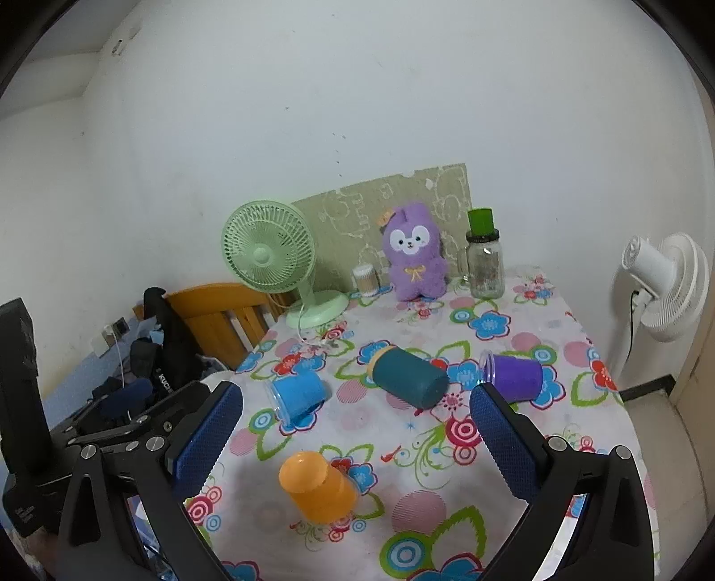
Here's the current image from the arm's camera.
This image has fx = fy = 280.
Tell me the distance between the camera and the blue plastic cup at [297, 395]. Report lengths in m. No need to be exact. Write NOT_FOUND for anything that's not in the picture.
0.38 m
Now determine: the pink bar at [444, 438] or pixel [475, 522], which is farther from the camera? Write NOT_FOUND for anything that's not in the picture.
NOT_FOUND
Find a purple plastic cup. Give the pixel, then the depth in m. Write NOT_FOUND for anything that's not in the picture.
[514, 375], 0.28 m
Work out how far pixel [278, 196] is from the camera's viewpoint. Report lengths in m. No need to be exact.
0.69 m
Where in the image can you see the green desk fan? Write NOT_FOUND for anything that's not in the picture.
[272, 254]
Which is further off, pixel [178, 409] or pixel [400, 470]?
Pixel [400, 470]
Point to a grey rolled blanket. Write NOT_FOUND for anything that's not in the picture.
NOT_FOUND
